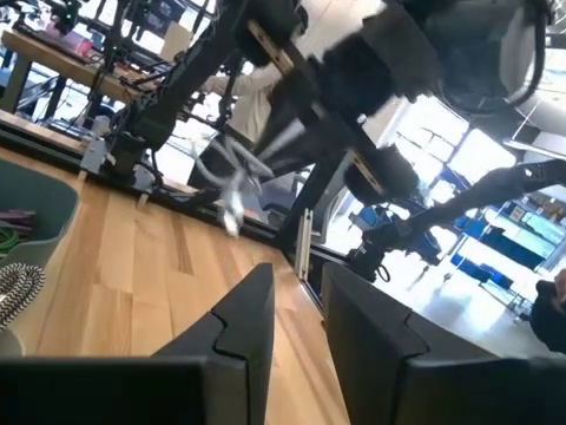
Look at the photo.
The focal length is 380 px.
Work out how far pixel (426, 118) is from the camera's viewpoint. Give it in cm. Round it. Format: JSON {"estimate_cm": 463}
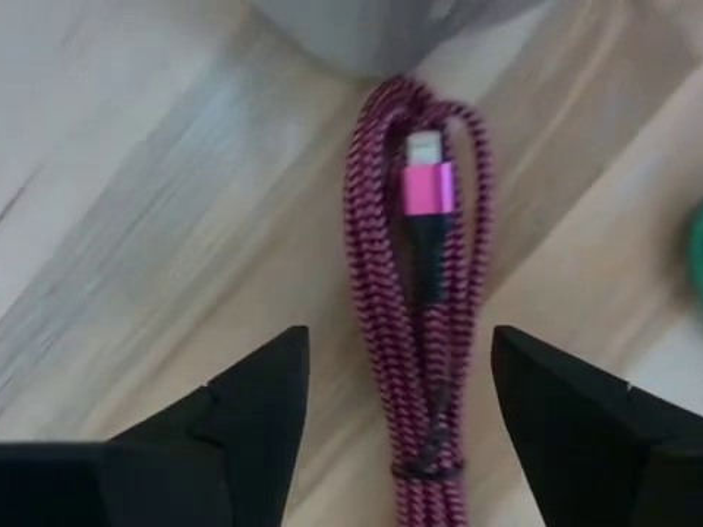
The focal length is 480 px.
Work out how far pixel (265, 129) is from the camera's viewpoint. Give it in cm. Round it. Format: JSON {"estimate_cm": 11}
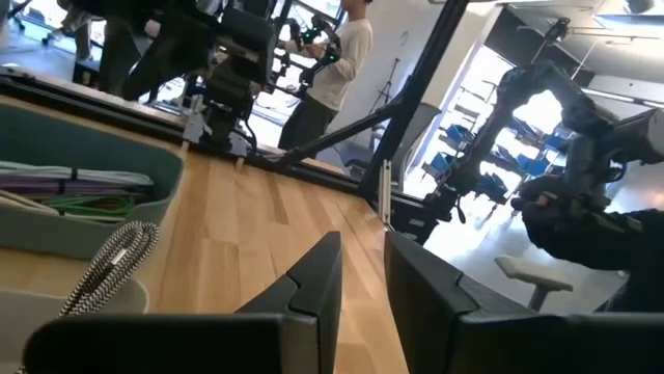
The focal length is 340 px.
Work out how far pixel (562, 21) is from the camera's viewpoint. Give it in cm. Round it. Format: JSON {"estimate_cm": 423}
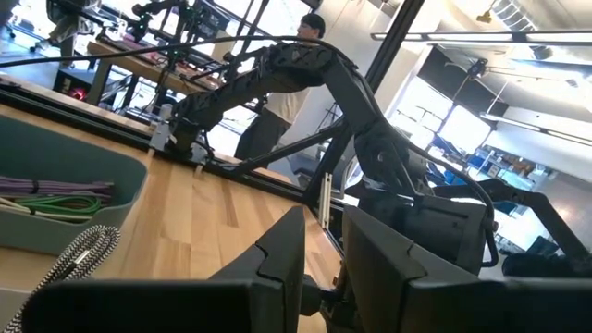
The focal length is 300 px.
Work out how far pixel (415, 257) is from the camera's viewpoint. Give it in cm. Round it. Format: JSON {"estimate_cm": 7}
